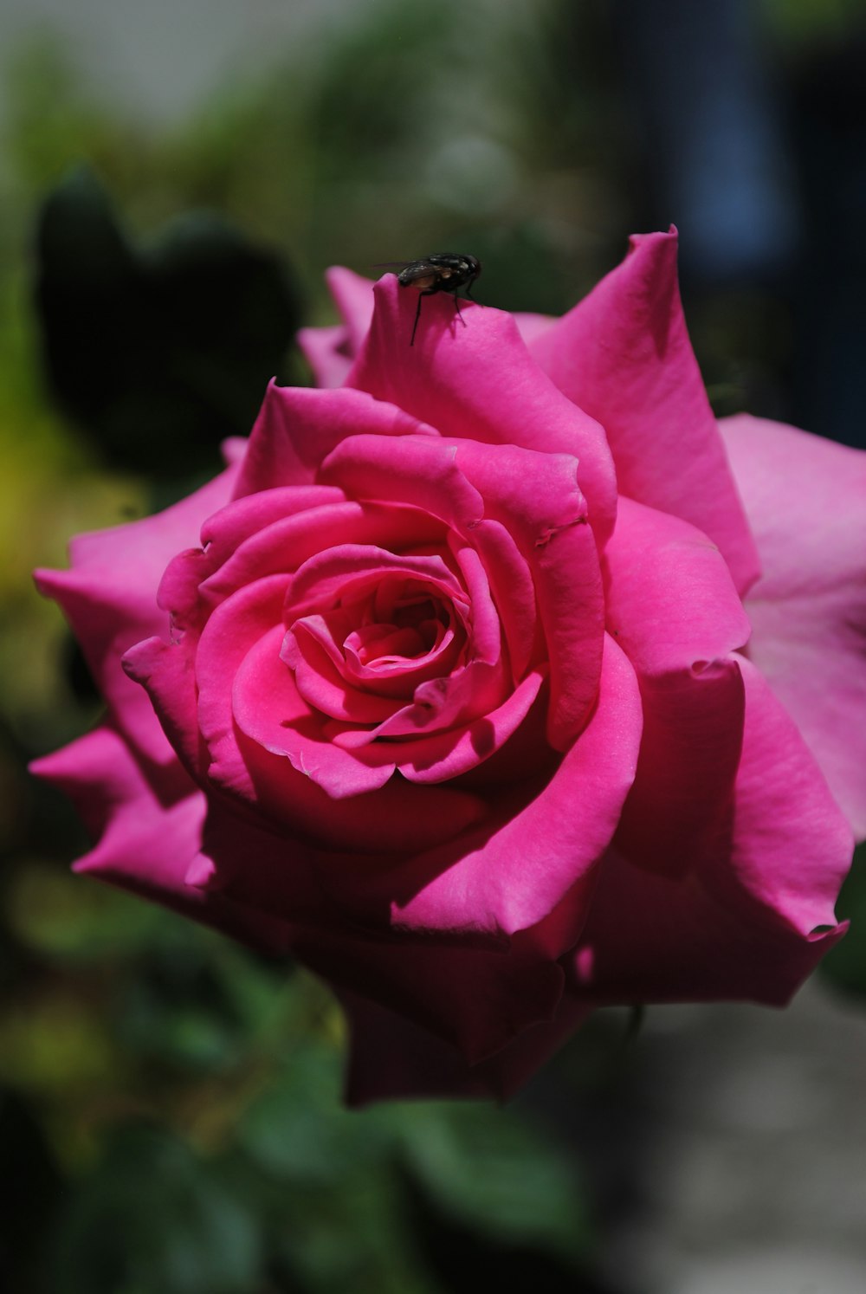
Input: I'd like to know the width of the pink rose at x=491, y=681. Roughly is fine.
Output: Approx. 9 centimetres
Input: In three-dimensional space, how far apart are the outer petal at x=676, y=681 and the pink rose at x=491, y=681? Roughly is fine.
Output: Approx. 2 centimetres
